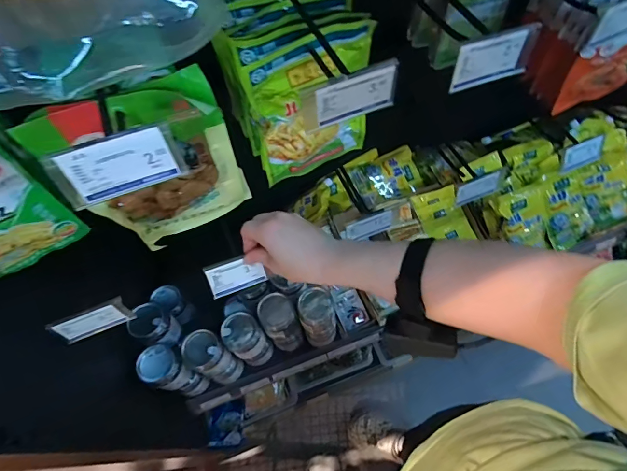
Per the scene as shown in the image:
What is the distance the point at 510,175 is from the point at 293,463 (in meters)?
1.11

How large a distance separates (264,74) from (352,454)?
1263mm

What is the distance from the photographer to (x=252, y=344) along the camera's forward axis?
0.78 metres

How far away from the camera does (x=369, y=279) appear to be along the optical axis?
373 mm

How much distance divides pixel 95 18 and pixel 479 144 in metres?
1.12

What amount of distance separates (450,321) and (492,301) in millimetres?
46

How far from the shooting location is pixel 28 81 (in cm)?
20.5

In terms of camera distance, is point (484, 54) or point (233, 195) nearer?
point (484, 54)

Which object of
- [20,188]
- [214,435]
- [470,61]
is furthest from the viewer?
[214,435]

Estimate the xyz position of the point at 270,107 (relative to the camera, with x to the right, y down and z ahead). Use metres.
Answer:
(-0.043, -0.131, 0.392)

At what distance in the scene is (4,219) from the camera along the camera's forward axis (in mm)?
370

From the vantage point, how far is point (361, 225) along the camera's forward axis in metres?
0.50

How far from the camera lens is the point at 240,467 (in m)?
1.26

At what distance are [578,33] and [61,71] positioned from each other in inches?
20.85

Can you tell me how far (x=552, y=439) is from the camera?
378 mm

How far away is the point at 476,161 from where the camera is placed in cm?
103.0

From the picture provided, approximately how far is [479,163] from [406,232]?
31.4 centimetres

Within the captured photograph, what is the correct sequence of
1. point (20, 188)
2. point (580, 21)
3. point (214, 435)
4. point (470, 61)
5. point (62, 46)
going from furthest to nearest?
1. point (214, 435)
2. point (580, 21)
3. point (20, 188)
4. point (470, 61)
5. point (62, 46)

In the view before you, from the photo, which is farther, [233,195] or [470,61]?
[233,195]

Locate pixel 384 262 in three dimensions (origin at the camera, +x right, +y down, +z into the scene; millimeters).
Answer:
(68, 25, 365)

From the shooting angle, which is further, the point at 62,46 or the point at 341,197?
the point at 341,197

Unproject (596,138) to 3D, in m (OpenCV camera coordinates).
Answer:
(0.420, -0.143, 0.539)

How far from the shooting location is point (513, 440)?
382 mm
